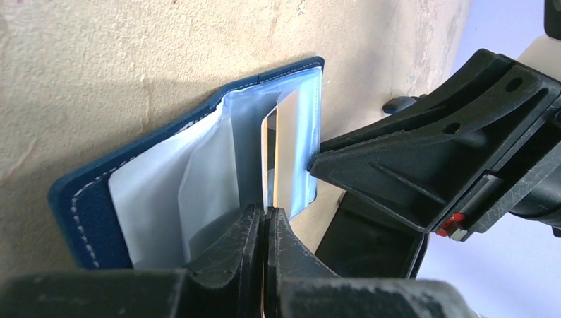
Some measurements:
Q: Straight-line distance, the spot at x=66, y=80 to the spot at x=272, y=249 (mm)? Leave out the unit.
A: 75
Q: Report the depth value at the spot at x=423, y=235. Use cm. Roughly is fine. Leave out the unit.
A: 25
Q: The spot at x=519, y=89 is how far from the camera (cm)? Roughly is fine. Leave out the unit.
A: 14
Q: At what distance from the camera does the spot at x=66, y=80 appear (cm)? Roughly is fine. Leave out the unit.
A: 8
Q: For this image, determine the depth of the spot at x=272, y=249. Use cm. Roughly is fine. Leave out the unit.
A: 9
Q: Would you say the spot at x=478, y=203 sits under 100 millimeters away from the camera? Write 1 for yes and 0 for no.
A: 0
